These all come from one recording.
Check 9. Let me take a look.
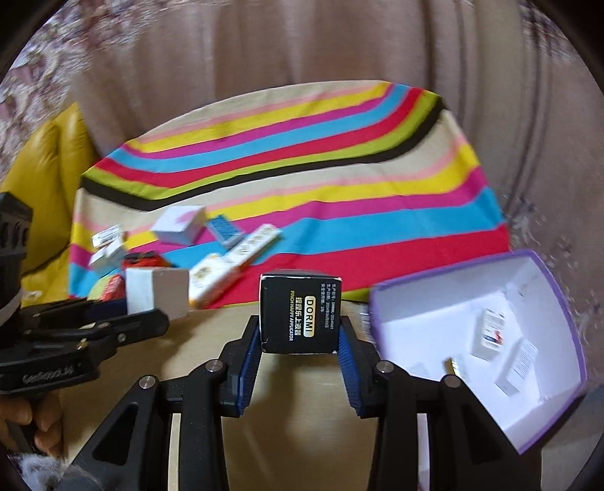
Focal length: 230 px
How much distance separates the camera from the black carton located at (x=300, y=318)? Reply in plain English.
The black carton located at (x=300, y=318) appears at a camera distance of 10.7 cm.
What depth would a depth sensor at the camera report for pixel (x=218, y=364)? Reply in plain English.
Pixel (x=218, y=364) lies at roughly 7.6 cm from the camera.
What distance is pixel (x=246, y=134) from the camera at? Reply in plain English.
The camera sees pixel (x=246, y=134) at a depth of 58.4 cm.
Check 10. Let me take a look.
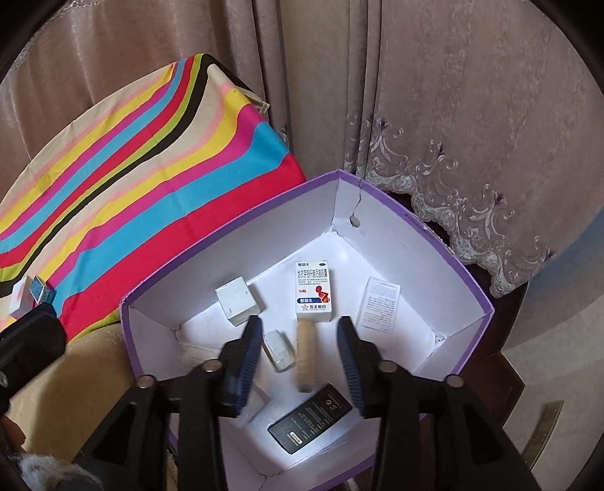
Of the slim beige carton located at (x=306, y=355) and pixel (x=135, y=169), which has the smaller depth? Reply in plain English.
Out of the slim beige carton located at (x=306, y=355) and pixel (x=135, y=169), closest to the camera is the slim beige carton located at (x=306, y=355).
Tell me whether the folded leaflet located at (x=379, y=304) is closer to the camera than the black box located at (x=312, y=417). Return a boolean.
false
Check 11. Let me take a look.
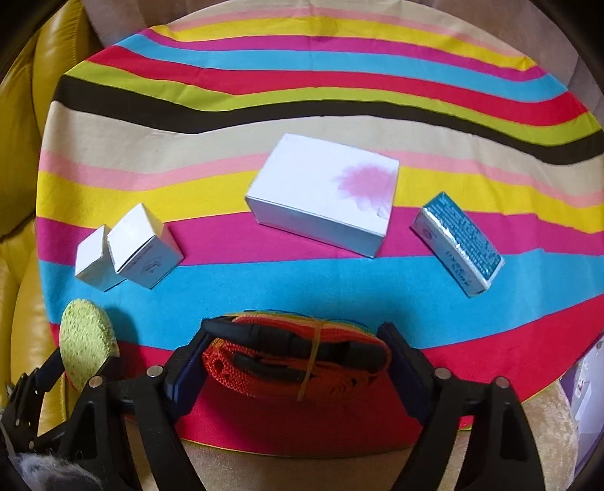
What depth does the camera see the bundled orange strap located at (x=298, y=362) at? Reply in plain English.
The bundled orange strap located at (x=298, y=362) appears at a camera distance of 8.1 cm.
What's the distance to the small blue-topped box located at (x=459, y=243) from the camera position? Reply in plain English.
Seen from the camera, the small blue-topped box located at (x=459, y=243) lies at a depth of 12.2 cm.
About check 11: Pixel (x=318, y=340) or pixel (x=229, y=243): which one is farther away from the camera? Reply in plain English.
In terms of distance to the camera, between pixel (x=318, y=340) and pixel (x=229, y=243) the larger belongs to pixel (x=229, y=243).
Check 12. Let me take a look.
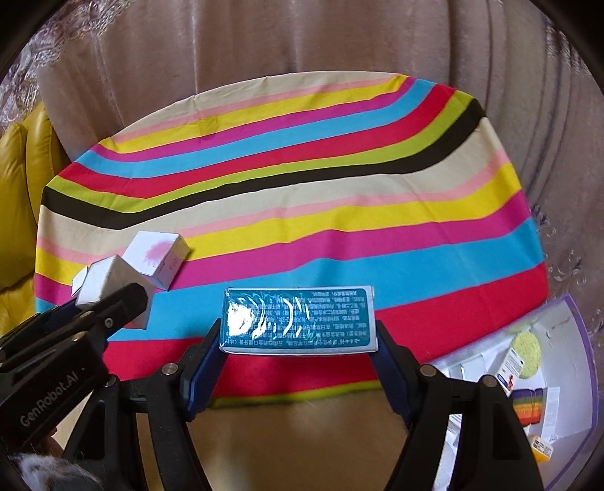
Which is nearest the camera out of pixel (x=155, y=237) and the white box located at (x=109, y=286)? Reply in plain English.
The nearer to the camera, of pixel (x=155, y=237) and the white box located at (x=109, y=286), is the white box located at (x=109, y=286).
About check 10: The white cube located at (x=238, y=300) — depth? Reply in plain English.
The image puts the white cube located at (x=238, y=300) at a depth of 27.2 cm.
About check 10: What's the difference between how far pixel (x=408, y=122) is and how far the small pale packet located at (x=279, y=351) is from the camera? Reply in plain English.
Taking the small pale packet located at (x=279, y=351) as the reference, pixel (x=408, y=122) is farther away by 42.0 cm.
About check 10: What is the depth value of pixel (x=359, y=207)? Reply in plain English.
The camera sees pixel (x=359, y=207) at a depth of 28.6 cm.
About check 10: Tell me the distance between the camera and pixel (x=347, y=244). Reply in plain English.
The image puts pixel (x=347, y=244) at a depth of 34.5 cm.
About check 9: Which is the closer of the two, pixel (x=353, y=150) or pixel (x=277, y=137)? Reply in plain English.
For pixel (x=353, y=150) versus pixel (x=277, y=137), closer to the camera is pixel (x=353, y=150).
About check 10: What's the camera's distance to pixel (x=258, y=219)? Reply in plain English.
The camera sees pixel (x=258, y=219) at a depth of 25.0 cm.
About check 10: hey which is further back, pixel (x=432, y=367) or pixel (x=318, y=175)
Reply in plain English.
Of pixel (x=432, y=367) and pixel (x=318, y=175), the camera is farther from pixel (x=318, y=175).
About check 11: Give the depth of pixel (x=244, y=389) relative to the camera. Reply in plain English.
The camera's distance to pixel (x=244, y=389) comes out to 8.4 cm.
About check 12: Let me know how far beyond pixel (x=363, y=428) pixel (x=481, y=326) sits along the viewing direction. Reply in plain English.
Pixel (x=481, y=326) is more remote from the camera than pixel (x=363, y=428) by 3.6 cm.
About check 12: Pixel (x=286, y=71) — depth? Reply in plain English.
Pixel (x=286, y=71) is at a depth of 43.7 cm.
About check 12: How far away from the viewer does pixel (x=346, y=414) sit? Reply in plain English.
Seen from the camera, pixel (x=346, y=414) lies at a depth of 15.0 cm.
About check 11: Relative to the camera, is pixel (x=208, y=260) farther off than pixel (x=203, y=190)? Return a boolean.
false
